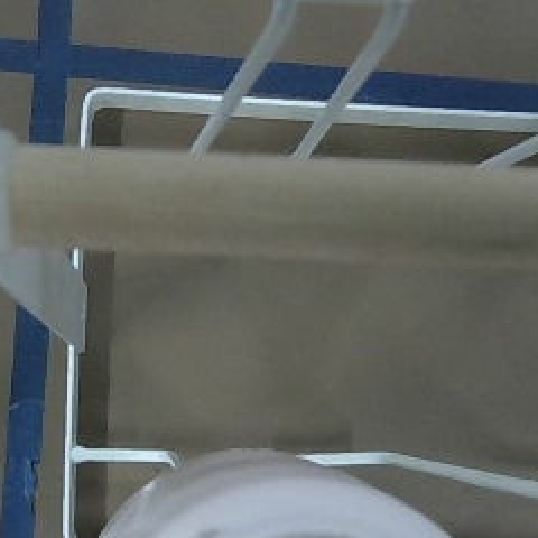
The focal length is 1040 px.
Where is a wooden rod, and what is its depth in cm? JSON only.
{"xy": [95, 198], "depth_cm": 13.2}
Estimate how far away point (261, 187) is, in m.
0.133
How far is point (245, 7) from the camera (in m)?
0.311
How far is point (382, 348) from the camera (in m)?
0.306
